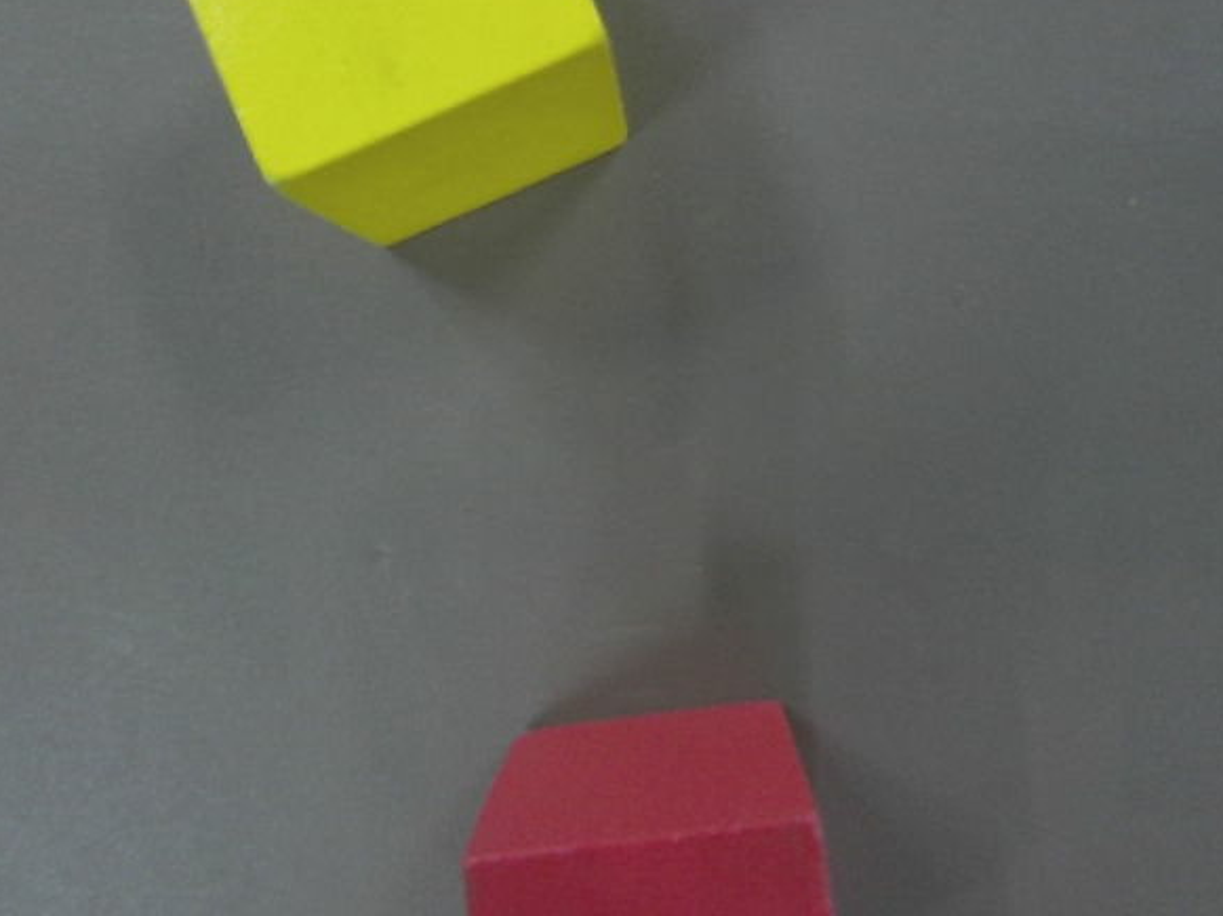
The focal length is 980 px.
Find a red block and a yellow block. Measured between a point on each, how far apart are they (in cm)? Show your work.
Red block: at (676, 811), depth ≈ 13.9 cm
Yellow block: at (413, 62), depth ≈ 13.1 cm
Gap across the image ≈ 11.0 cm
Depth gap = 13.9 - 13.1 = 0.8 cm
Distance = √(gap across the image² + depth gap²) = √(11.0² + 0.8²) = 11.0 cm
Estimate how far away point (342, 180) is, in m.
0.139
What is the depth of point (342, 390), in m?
0.185
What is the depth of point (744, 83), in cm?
17.8
